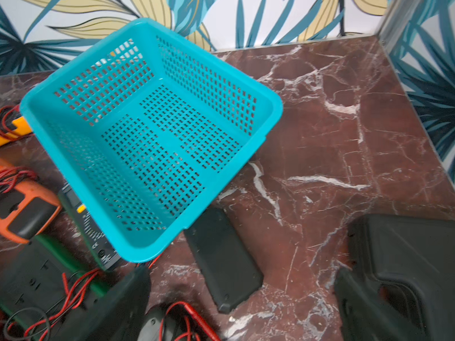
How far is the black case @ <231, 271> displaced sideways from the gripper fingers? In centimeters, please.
left by 1 cm
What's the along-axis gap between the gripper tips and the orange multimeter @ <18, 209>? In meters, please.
0.18 m
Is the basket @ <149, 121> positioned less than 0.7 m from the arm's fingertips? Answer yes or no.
yes
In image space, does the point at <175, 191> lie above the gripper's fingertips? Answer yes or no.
yes
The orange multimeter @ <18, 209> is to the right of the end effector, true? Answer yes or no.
no
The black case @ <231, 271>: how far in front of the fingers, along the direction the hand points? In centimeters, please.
10 cm
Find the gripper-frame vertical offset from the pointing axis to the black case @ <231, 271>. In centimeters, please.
down by 13 cm
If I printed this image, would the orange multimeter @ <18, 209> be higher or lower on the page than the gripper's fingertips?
higher
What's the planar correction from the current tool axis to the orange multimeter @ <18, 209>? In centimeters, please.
left by 35 cm, down by 10 cm
